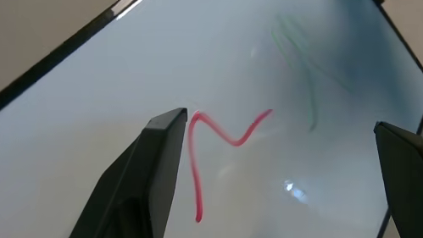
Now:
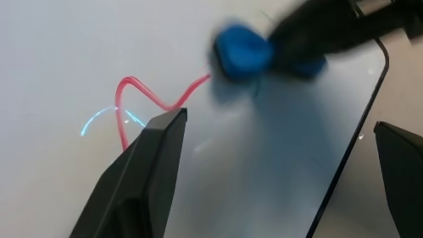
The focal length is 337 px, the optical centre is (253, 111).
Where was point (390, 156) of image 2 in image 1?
on the gripper
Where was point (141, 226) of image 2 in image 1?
on the gripper
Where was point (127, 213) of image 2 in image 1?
on the gripper
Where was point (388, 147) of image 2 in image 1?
on the gripper
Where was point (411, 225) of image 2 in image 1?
on the gripper
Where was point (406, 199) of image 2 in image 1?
on the gripper
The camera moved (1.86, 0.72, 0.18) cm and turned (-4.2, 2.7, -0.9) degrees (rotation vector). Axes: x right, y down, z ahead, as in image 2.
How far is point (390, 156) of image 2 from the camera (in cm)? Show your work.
Match in image 1: it moves with the camera, so can't triangulate
Depth by eye ≈ 11.2 cm
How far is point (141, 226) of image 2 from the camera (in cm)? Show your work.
Match in image 1: it moves with the camera, so can't triangulate
Depth by eye ≈ 8.2 cm
